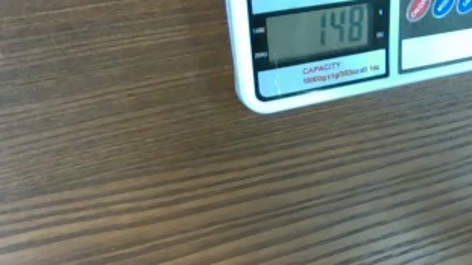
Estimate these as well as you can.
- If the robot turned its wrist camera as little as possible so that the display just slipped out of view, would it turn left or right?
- left
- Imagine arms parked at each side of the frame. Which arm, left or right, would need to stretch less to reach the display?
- right
